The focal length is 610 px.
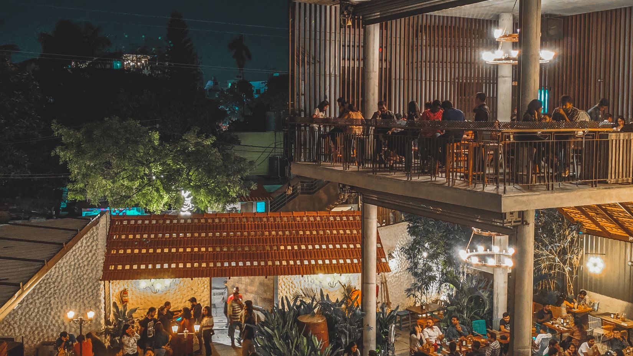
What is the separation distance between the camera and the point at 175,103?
32.5 metres

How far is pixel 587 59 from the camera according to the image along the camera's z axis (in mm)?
12992

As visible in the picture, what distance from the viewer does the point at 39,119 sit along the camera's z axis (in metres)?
27.9

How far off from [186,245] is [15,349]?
13.4 feet

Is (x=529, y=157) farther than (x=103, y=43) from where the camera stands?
No

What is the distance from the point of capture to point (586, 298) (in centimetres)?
1517

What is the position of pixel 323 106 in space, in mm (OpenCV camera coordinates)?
(136, -1369, 11648)

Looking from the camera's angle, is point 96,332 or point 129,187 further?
point 129,187

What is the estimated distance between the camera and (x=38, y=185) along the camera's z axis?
28562mm

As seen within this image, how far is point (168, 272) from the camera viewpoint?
1359 cm

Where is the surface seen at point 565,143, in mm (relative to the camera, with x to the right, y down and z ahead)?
(3568, -498, 8688)

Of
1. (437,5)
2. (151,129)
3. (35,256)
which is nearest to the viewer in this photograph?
(437,5)

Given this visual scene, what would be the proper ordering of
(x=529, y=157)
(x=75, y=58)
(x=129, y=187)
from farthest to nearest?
(x=75, y=58)
(x=129, y=187)
(x=529, y=157)

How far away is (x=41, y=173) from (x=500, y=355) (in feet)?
79.9

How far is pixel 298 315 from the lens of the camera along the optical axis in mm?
11391

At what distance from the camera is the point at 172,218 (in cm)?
1477

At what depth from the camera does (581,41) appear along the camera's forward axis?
1306cm

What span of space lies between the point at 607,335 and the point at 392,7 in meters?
8.38

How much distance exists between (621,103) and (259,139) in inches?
1153

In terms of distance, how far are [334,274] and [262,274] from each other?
6.63 feet

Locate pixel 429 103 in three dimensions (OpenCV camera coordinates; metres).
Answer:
(1.93, -1.28, 10.37)

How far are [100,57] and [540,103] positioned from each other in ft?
112
